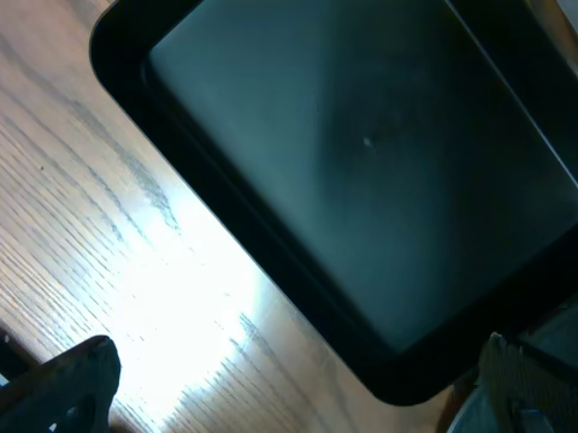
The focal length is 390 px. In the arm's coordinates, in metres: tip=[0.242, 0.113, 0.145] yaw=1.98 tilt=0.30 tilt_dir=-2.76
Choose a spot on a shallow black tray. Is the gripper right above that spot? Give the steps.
Shallow black tray: pixel (544, 208)
Where the gripper would land: (296, 232)
Gap right in the picture: about 0.159 m
Gap up in the picture: about 0.018 m
Picture right, in the arm's axes = (cos(yaw), sin(yaw)) = (cos(1.98), sin(1.98)) = (-0.398, 0.917)
Picture up, in the arm's axes = (-sin(yaw), cos(yaw)) = (-0.917, -0.398)
Move = gap right * picture right + gap up * picture up = 0.159 * (-0.398, 0.917) + 0.018 * (-0.917, -0.398) = (-0.080, 0.139) m
Target = tip + move = (0.242, 0.113) + (-0.080, 0.139) = (0.162, 0.252) m
Length of the move = sqrt((-0.080)^2 + 0.139^2) = 0.160 m
Lined up (within 0.02 m)? 0.160 >= 0.02, so no
